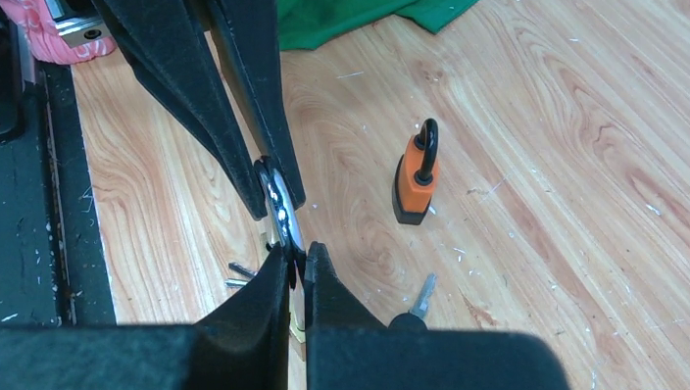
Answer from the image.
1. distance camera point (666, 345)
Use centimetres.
~25.4 cm
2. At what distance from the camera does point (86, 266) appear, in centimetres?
~27.7 cm
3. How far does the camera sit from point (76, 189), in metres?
~0.299 m
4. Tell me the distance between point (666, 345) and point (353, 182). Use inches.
~8.3 in
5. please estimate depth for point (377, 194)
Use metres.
~0.293 m
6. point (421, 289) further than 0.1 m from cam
yes
